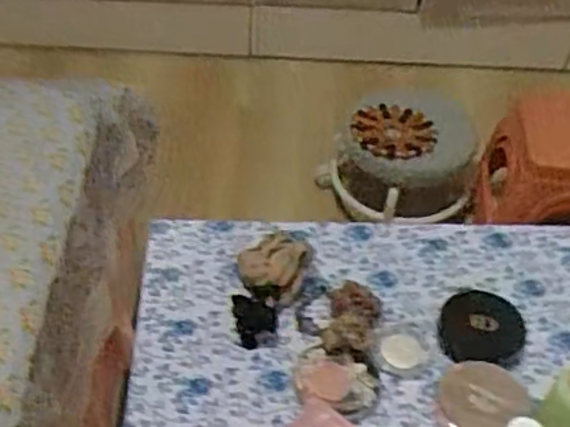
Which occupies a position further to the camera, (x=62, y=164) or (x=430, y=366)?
(x=62, y=164)

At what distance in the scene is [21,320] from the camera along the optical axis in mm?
715

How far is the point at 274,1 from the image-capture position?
1.732 meters

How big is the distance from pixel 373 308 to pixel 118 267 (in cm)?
40.7

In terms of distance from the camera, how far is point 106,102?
99.6cm

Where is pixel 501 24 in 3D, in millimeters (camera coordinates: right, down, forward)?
(474, -413, 1699)

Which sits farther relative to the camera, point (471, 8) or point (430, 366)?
point (471, 8)

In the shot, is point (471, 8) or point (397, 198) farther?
point (471, 8)

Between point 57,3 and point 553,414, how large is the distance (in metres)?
1.675

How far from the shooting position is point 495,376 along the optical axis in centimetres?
60.2

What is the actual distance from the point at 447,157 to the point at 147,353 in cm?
87.1

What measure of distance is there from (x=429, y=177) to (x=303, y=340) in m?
0.800

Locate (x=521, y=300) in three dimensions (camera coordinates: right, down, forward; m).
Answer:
(0.211, 0.078, 0.682)

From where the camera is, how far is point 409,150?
4.471ft

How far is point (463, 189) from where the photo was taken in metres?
1.373

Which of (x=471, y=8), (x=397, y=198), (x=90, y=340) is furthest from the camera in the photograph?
(x=471, y=8)

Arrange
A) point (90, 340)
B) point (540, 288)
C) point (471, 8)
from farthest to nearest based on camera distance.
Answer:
point (471, 8) → point (90, 340) → point (540, 288)

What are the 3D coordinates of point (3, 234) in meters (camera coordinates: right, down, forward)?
(-0.293, 0.022, 0.777)

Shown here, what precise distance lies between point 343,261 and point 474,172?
2.332 ft

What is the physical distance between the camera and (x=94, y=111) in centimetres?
97.8

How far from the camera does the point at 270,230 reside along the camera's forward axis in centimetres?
71.5

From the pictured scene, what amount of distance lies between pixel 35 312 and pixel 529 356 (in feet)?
1.498

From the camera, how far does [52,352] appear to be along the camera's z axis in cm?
77.7
